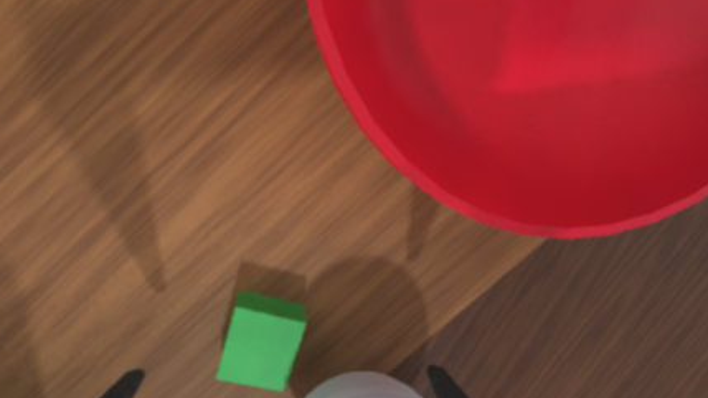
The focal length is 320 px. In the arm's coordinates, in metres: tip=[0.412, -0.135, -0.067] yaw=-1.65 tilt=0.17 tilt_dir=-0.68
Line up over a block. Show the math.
Block: at (261, 341)
Going straight down, the gripper lands at: (285, 347)
Offset right in the image ~ -0.009 m
Offset up in the image ~ 0.003 m
Image right, in the arm's axes = (cos(yaw), sin(yaw)) = (cos(-1.65), sin(-1.65)) = (-0.079, -0.997)
Image up, in the arm's axes = (-sin(yaw), cos(yaw)) = (0.997, -0.079)
Move = offset right * image right + offset up * image up = -0.009 * (-0.079, -0.997) + 0.003 * (0.997, -0.079) = (0.004, 0.009) m
Goal = tip + move = (0.412, -0.135) + (0.004, 0.009) = (0.416, -0.126) m
Distance to move = sqrt(0.004**2 + 0.009**2) = 0.010 m
Lined up before moving (within 0.02 m)? 0.010 < 0.02, so yes
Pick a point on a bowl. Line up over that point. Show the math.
Bowl: at (535, 52)
Going straight down, the gripper lands at: (285, 347)
Offset right in the image ~ 0.100 m
Offset up in the image ~ 0.113 m
Image right, in the arm's axes = (cos(yaw), sin(yaw)) = (cos(-1.65), sin(-1.65)) = (-0.079, -0.997)
Image up, in the arm's axes = (-sin(yaw), cos(yaw)) = (0.997, -0.079)
Move = offset right * image right + offset up * image up = 0.100 * (-0.079, -0.997) + 0.113 * (0.997, -0.079) = (0.105, -0.109) m
Goal = tip + move = (0.412, -0.135) + (0.105, -0.109) = (0.517, -0.244) m
Distance to move = sqrt(0.105**2 + (-0.109)**2) = 0.151 m
Lined up before moving (within 0.02 m)? 0.151 >= 0.02, so no
